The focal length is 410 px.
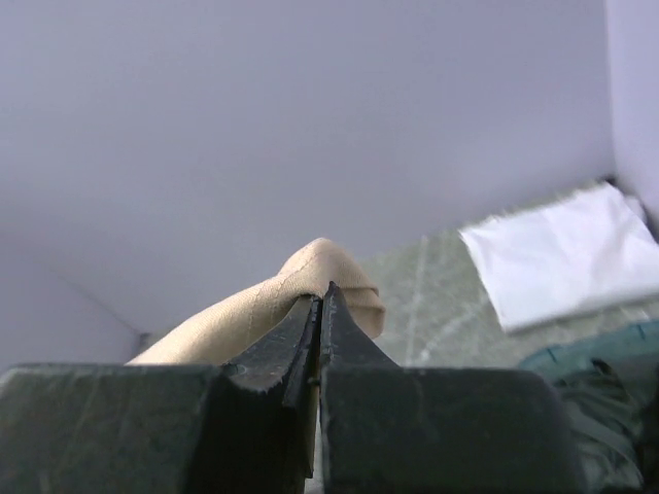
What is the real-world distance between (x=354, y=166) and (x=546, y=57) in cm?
34.3

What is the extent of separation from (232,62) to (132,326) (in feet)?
2.647

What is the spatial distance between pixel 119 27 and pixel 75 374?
2.308 ft

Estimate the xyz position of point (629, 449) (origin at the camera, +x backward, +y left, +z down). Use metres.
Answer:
(-0.405, -0.295, 0.206)

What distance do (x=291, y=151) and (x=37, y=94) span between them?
0.421 m

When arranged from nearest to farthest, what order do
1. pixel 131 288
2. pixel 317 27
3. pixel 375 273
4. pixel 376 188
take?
1. pixel 317 27
2. pixel 376 188
3. pixel 375 273
4. pixel 131 288

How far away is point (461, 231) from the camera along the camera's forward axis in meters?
0.802

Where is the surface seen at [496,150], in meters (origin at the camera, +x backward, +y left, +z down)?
(-0.711, -0.280, -0.167)

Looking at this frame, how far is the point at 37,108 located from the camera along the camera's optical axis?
0.671 metres

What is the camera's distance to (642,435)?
0.410 m

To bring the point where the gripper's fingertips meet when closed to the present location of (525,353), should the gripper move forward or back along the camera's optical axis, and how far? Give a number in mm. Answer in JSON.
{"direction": "forward", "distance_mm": 435}

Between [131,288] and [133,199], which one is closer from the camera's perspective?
[133,199]

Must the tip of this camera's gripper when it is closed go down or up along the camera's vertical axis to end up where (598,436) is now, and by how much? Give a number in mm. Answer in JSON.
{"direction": "down", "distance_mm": 183}

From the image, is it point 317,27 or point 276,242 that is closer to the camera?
point 317,27

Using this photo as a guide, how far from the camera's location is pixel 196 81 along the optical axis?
25.19 inches

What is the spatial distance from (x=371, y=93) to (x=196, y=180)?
0.366m

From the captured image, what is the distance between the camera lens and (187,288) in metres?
0.983

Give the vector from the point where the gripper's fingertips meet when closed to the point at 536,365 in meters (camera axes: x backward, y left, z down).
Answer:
(-0.338, -0.246, 0.128)

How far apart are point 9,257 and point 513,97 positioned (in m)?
1.063

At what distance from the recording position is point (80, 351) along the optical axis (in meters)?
0.950

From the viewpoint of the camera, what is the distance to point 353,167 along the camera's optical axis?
29.23 inches

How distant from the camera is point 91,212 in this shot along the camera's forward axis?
82.9 centimetres

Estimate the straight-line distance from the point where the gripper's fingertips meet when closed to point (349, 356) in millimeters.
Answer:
68

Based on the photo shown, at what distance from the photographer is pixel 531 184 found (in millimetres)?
757

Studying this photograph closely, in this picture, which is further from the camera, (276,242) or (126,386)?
(276,242)

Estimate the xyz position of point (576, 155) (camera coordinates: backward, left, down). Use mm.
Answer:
(-713, -423, -159)

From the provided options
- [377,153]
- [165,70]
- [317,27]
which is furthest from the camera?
[377,153]
